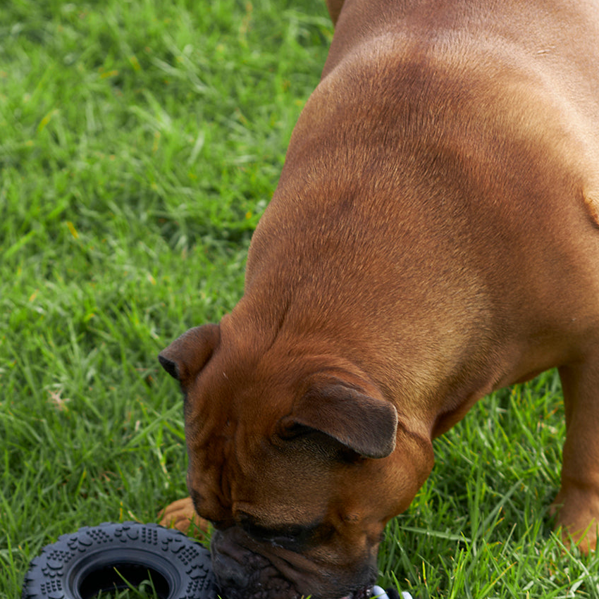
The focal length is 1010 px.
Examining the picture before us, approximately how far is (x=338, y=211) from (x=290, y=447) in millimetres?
711

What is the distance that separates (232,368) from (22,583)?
1.20 meters

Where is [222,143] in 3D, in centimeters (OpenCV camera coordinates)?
(-44, -90, 586)

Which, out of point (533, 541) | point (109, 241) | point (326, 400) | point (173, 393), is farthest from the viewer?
point (109, 241)

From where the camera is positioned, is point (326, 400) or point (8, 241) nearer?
point (326, 400)

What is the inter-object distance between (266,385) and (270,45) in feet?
14.2

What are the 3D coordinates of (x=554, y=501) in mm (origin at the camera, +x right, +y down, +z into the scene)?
(988, 781, 3840)

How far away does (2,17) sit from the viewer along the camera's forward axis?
273 inches

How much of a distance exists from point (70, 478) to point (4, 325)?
106cm

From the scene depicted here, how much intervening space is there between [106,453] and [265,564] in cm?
128

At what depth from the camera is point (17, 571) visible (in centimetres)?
365

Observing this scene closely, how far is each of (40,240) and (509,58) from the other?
296 cm

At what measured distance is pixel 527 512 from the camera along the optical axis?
12.4 feet

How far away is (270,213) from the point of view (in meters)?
3.22

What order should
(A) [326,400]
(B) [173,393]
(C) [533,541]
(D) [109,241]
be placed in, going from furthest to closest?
(D) [109,241] > (B) [173,393] > (C) [533,541] > (A) [326,400]

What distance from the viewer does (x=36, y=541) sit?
3822 millimetres

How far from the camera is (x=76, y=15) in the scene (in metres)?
6.90

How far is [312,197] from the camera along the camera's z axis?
3058 mm

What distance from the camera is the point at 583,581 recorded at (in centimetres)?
347

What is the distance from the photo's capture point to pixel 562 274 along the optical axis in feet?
9.98

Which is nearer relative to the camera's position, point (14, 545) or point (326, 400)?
point (326, 400)

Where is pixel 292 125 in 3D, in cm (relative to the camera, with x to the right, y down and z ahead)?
(-4, -100, 583)

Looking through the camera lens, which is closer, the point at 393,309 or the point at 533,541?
the point at 393,309
